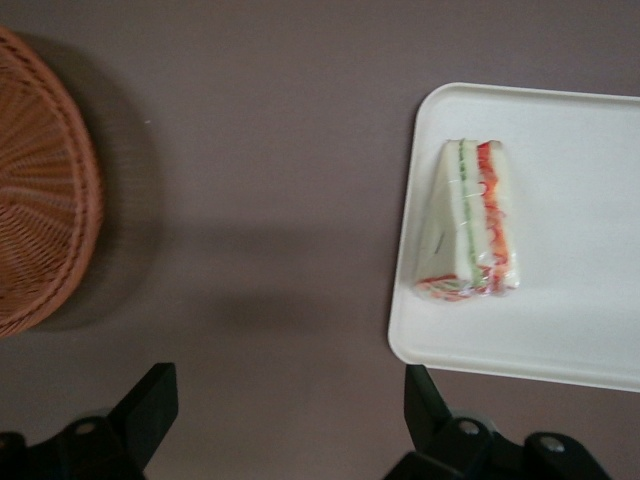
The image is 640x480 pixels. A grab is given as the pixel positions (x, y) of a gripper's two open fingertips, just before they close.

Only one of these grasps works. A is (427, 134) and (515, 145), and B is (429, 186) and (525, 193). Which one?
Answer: B

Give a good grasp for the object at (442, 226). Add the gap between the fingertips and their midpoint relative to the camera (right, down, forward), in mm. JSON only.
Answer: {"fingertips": [[416, 247], [534, 238]], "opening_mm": 89, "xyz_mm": [116, -1, 296]}

